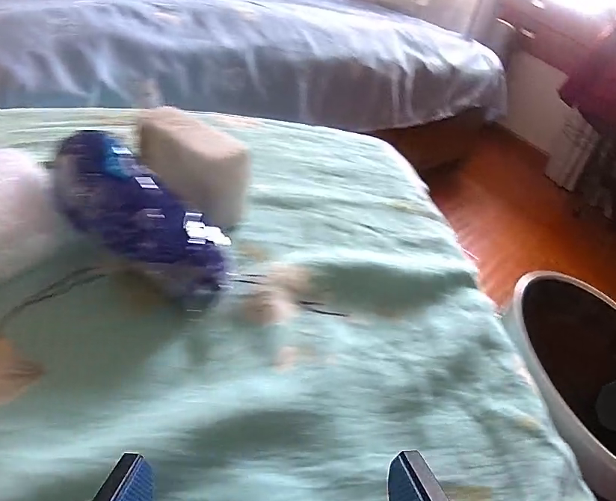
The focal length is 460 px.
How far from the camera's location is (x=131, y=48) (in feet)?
1.611

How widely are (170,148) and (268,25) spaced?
21.00 inches

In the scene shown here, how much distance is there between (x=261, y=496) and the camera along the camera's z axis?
139 mm

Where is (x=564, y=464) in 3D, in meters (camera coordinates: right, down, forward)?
(0.123, 0.092, 0.174)

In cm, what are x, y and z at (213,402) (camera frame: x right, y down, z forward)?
(-3.5, 5.6, 16.4)

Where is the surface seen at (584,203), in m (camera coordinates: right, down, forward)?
(1.392, -0.303, 2.039)

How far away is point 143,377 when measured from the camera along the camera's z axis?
0.168m

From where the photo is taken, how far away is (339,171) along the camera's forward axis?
1.141 feet

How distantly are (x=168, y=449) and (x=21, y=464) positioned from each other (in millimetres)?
54

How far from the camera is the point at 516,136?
7.990 feet

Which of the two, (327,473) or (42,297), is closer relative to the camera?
(327,473)

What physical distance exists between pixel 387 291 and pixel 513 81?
256.8cm

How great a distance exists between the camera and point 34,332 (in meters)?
0.171

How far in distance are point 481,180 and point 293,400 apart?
71.73 inches

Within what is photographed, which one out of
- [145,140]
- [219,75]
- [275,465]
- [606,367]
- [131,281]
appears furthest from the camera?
[219,75]

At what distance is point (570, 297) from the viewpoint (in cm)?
36.5

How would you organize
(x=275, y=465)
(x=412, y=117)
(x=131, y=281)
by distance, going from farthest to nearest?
(x=412, y=117) > (x=131, y=281) > (x=275, y=465)

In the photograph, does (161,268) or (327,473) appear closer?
(327,473)

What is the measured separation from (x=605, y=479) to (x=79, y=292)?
0.309m

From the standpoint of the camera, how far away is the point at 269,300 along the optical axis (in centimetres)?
21.4

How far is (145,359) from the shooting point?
17.5 centimetres

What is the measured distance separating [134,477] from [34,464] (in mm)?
63
